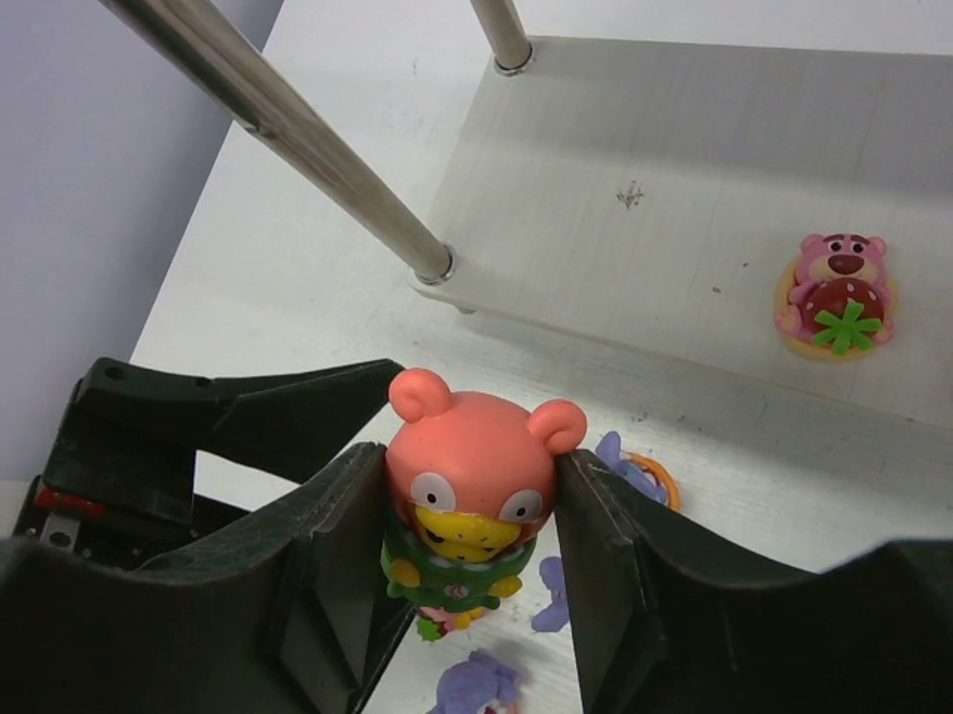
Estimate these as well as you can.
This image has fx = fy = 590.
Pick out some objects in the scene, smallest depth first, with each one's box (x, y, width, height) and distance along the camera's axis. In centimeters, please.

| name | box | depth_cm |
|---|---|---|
| pink bear toy | [774, 234, 121, 110] | 26.5 |
| white shelf rack | [414, 37, 539, 391] | 35.6 |

